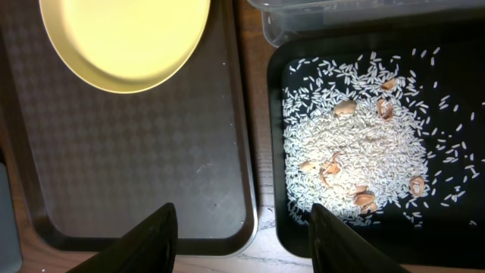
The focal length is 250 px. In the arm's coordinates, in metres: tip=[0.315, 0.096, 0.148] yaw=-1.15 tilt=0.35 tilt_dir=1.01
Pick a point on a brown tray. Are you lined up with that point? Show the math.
Brown tray: at (120, 154)
Where the gripper would land: (271, 151)
Offset right in the picture ≈ -0.176 m
Offset up in the picture ≈ -0.013 m
Picture right, in the arm's axes = (cos(yaw), sin(yaw)) = (cos(-1.15), sin(-1.15)) = (0.408, -0.913)
Picture up, in the arm's axes = (-sin(yaw), cos(yaw)) = (0.913, 0.408)
Move = offset right × picture right + offset up × picture up = -0.176 × (0.408, -0.913) + (-0.013) × (0.913, 0.408) = (-0.084, 0.155) m
Target = tip + move = (0.315, 0.096) + (-0.084, 0.155) = (0.231, 0.251) m
Distance to move = √((-0.084)² + 0.155²) = 0.176 m
Lined up (within 0.02 m)? 0.176 ≥ 0.02, so no
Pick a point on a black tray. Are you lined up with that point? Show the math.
Black tray: at (443, 243)
Where the gripper would land: (271, 151)
Offset right in the picture ≈ 0.159 m
Offset up in the picture ≈ -0.081 m
Picture right, in the arm's axes = (cos(yaw), sin(yaw)) = (cos(-1.15), sin(-1.15)) = (0.408, -0.913)
Picture up, in the arm's axes = (-sin(yaw), cos(yaw)) = (0.913, 0.408)
Move = offset right × picture right + offset up × picture up = 0.159 × (0.408, -0.913) + (-0.081) × (0.913, 0.408) = (-0.009, -0.178) m
Target = tip + move = (0.315, 0.096) + (-0.009, -0.178) = (0.306, -0.082) m
Distance to move = √((-0.009)² + (-0.178)²) = 0.178 m
Lined up (within 0.02 m)? 0.178 ≥ 0.02, so no
